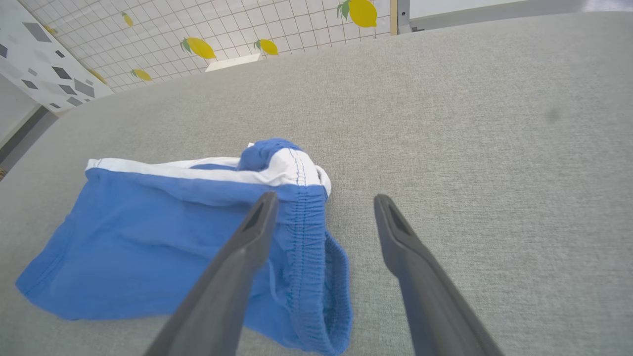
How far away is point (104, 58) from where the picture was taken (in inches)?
37.11

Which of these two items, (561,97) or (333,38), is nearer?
(561,97)

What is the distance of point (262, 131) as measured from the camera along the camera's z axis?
26.7 centimetres

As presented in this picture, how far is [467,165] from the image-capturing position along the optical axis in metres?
0.187

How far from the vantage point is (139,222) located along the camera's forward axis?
0.214m

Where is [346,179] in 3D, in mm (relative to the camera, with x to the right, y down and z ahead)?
(25, 2, 207)

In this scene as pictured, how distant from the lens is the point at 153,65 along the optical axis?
0.953 m

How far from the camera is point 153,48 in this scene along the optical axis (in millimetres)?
891

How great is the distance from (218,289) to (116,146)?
369mm

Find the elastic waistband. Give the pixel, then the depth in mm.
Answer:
(309, 232), 126 mm

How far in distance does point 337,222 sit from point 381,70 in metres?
0.195

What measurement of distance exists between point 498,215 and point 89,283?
315 mm

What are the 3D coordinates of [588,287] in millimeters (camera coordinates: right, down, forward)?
(155, 63, 132)

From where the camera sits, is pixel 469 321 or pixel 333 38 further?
pixel 333 38

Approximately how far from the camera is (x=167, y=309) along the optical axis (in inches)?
6.99

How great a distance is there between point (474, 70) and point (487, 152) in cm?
11.0

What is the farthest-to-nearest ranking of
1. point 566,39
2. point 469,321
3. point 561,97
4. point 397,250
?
point 566,39
point 561,97
point 397,250
point 469,321

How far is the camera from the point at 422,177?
19.1cm
